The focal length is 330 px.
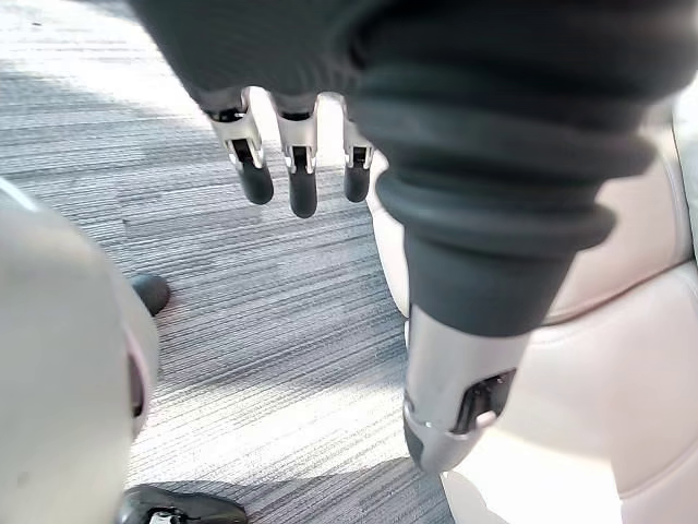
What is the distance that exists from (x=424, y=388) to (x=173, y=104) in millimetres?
636

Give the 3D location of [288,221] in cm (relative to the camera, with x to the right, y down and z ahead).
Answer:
(-12.4, -9.2, 60.1)

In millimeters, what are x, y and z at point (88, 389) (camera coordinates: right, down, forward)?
(-128, 56, 158)

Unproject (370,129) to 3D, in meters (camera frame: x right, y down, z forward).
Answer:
(0.002, -0.024, 0.057)

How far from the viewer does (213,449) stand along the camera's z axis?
519mm

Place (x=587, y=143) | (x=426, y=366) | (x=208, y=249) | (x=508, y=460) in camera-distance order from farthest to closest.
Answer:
(x=208, y=249) → (x=508, y=460) → (x=426, y=366) → (x=587, y=143)

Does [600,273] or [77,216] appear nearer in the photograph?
[600,273]

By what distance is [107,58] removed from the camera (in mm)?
512

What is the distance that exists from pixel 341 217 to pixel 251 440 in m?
0.42

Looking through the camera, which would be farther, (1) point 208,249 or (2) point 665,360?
(1) point 208,249

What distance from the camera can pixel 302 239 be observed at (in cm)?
60.9

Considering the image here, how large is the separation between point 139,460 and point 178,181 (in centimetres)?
42.3

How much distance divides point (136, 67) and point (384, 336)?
623 mm

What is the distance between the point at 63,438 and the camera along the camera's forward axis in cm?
14.6

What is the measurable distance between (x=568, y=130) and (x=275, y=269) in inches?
22.15

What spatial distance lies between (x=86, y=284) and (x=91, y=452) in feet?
0.27

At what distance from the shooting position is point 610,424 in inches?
12.79

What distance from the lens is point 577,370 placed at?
331 millimetres

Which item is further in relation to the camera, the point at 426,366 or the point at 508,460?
the point at 508,460

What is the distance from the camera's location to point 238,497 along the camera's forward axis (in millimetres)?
527

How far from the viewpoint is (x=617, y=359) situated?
1.078ft

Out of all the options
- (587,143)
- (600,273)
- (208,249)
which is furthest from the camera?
(208,249)

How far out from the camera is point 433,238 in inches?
2.37
